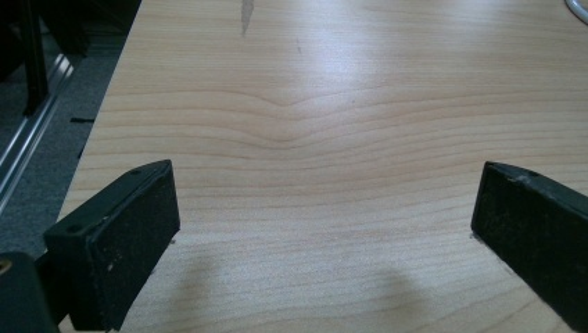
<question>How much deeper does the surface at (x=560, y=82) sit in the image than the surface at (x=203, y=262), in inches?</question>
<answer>Approx. 3.2 in</answer>
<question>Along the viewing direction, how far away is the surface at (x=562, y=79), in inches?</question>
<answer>Approx. 7.6 in</answer>
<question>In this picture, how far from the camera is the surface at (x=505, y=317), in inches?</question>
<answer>Approx. 4.2 in</answer>
